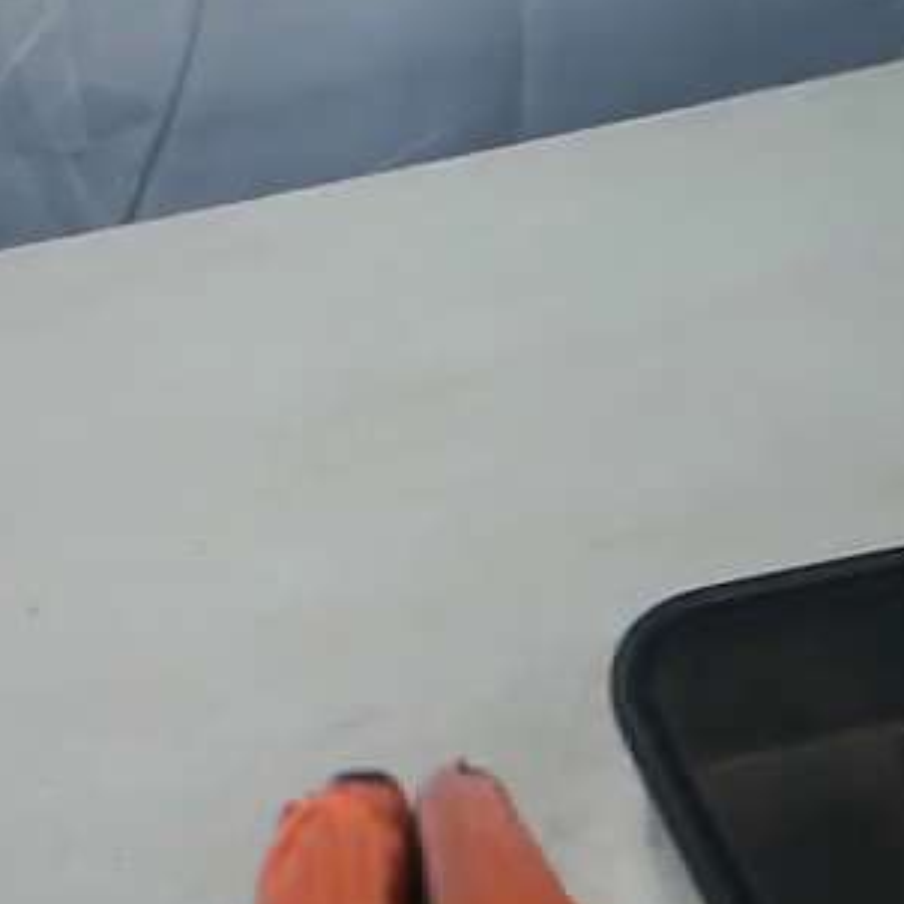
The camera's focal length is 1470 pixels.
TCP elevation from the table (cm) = 26.4
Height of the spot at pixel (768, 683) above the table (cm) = 3.2
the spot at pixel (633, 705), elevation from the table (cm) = 6.4
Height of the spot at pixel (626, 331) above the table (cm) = 0.0
